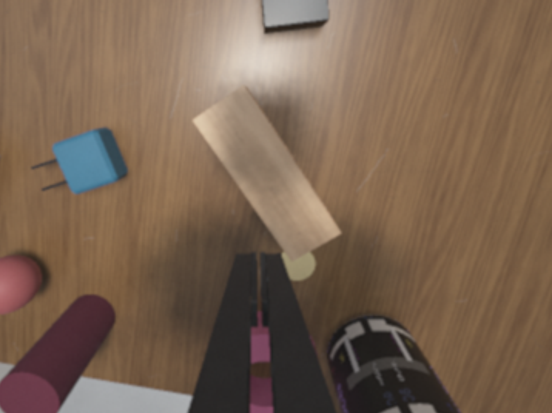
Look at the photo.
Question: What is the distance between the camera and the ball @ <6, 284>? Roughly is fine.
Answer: 16 centimetres

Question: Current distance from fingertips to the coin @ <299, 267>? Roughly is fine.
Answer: 8 centimetres

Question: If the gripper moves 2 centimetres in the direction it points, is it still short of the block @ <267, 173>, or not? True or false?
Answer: True

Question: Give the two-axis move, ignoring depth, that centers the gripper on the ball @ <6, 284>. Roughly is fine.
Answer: Left by 13 centimetres and down by 4 centimetres

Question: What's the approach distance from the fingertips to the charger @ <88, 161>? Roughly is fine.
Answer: 6 centimetres

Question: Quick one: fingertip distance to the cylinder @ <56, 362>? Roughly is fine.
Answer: 12 centimetres

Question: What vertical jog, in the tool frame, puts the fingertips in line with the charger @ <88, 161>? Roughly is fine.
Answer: Up by 2 centimetres

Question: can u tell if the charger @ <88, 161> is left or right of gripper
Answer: Left

